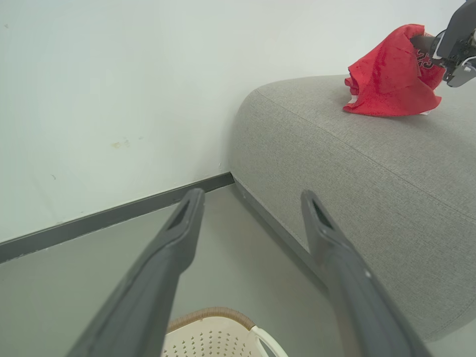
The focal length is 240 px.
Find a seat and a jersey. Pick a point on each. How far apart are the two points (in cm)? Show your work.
Seat: pixel (378, 162), depth ~ 35.4 cm
Jersey: pixel (389, 73), depth ~ 38.4 cm
Gap in the image plane ~ 15.3 cm
Depth gap = 38.4 - 35.4 = 3.0 cm
Total distance = sqrt(gap in the image plane**2 + depth gap**2) = sqrt(15.3**2 + 3.0**2) = 15.6 cm
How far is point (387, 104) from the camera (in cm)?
40.4
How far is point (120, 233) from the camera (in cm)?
56.9
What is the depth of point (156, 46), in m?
0.43
